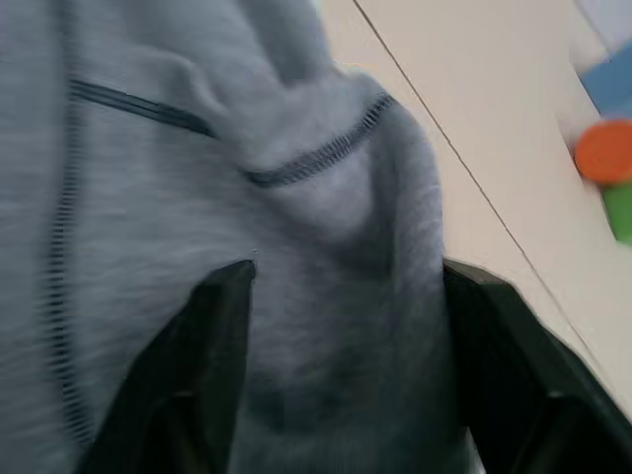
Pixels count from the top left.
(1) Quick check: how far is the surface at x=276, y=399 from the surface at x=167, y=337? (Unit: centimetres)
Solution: Roughly 4.0 cm in a straight line.
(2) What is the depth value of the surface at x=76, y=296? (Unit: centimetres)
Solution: That's 9.4 cm.
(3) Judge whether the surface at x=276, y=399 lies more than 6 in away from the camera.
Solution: No.
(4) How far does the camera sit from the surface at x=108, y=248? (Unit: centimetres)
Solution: About 10.1 cm.
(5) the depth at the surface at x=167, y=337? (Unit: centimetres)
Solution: About 6.8 cm from the camera.
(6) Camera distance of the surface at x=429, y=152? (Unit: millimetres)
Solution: 106 mm from the camera.
